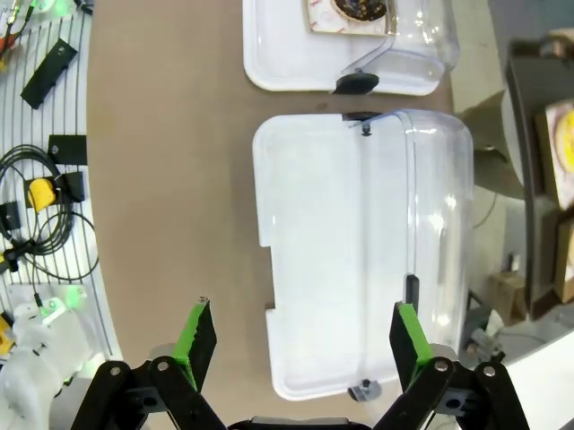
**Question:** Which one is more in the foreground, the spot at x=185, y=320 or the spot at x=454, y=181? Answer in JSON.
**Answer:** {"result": "spot at x=454, y=181"}

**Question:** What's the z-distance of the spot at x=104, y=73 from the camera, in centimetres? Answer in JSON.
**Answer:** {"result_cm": 39.8}

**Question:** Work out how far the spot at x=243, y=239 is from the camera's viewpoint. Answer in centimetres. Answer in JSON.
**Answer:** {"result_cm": 47.2}

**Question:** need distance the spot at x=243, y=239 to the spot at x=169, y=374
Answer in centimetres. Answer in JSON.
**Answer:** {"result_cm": 38.9}

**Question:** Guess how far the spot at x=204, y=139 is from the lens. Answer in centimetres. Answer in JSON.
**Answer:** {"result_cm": 44.0}

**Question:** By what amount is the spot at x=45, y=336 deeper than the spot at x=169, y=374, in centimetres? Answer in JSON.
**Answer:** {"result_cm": 38.0}

